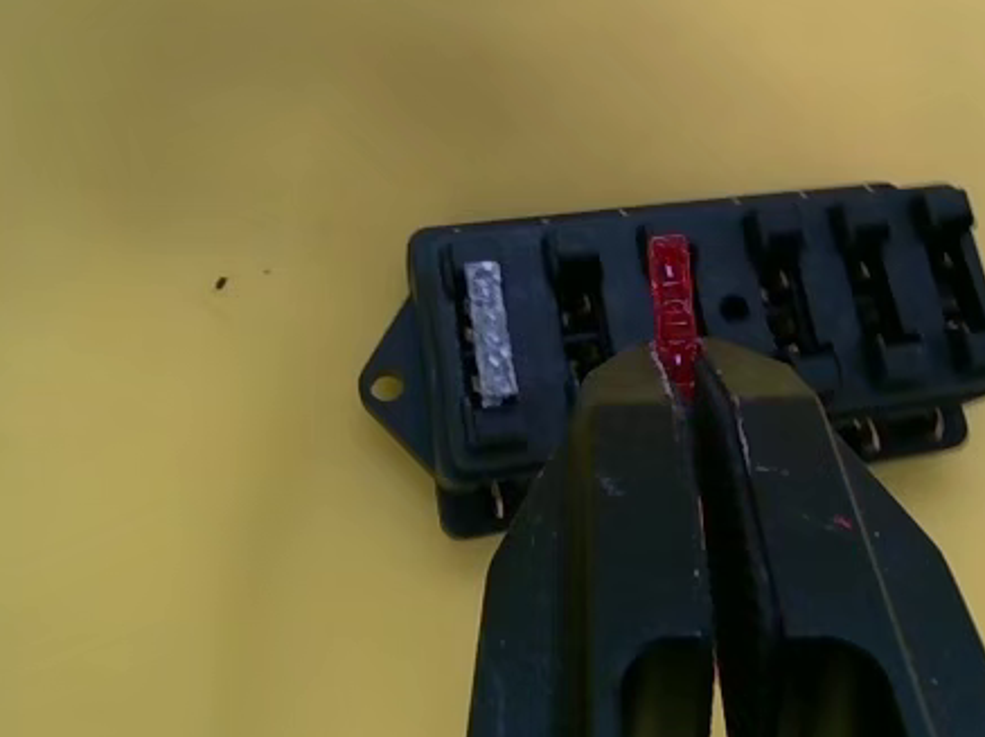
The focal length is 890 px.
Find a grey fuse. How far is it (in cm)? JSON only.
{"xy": [497, 386], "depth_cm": 12.9}
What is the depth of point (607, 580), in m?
0.06
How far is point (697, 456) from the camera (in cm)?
7.9
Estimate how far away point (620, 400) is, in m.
0.08
